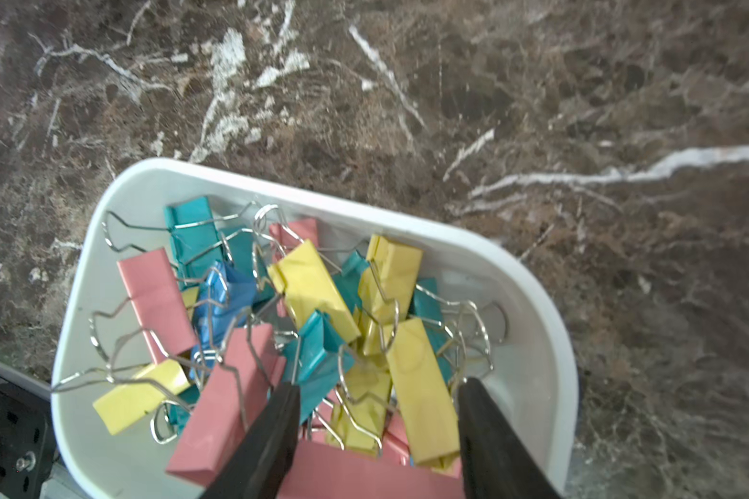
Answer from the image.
In the real world, how long is the pink clip near 147,275?
a. 2.6 cm
b. 5.0 cm
c. 1.4 cm
d. 0.7 cm
b.
What's the depth to the blue clip near 316,377?
a. 13.7 cm
b. 9.1 cm
a.
How far away does the pink clip near 147,275 sit from the point where this was shot?
a. 7.1 cm
b. 15.5 cm
b.
